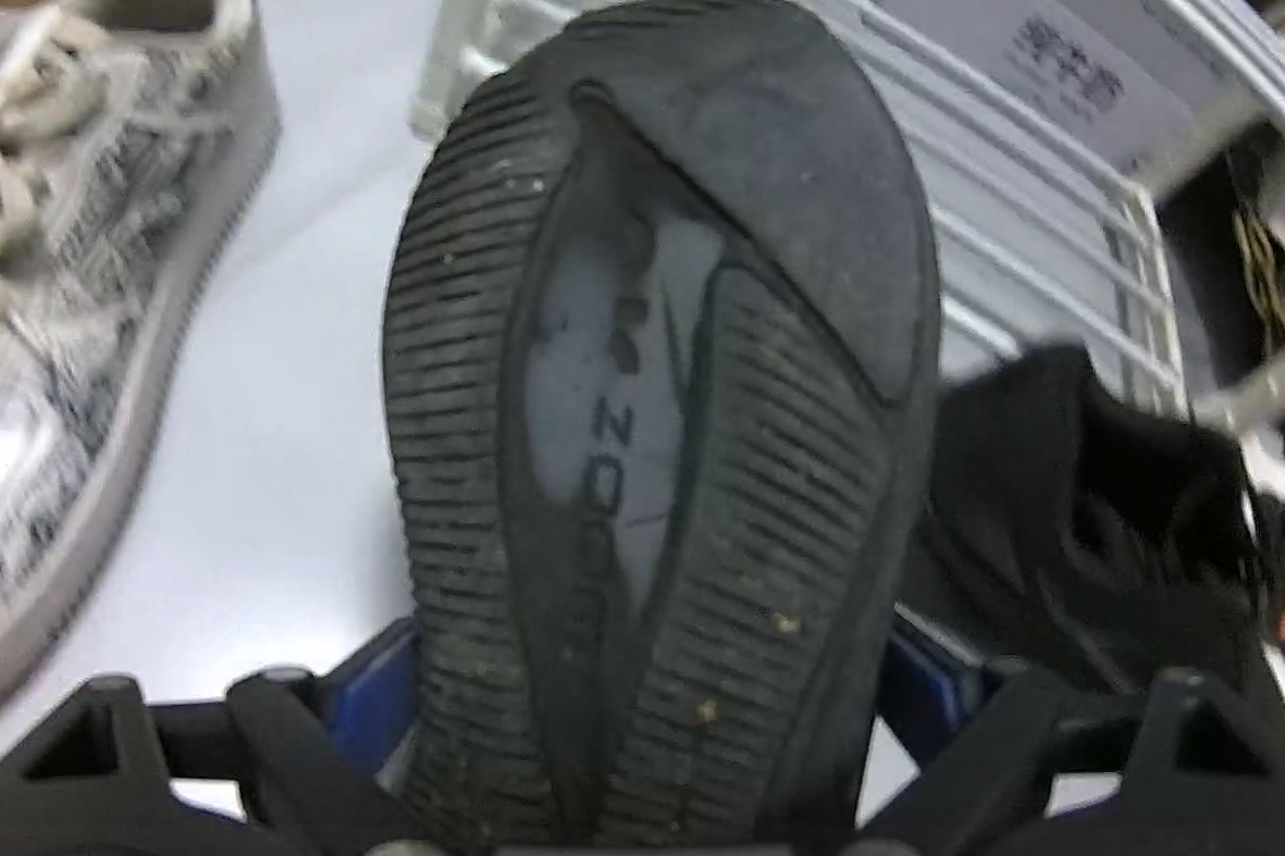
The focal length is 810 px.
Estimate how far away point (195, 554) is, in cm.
23.3
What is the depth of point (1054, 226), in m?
0.491
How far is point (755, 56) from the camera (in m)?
0.110
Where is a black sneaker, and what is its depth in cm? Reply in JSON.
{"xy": [663, 376], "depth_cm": 10.3}
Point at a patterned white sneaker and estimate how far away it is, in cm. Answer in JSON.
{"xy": [32, 322], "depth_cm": 18.4}
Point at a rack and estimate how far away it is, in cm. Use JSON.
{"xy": [1033, 126], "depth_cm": 50.0}
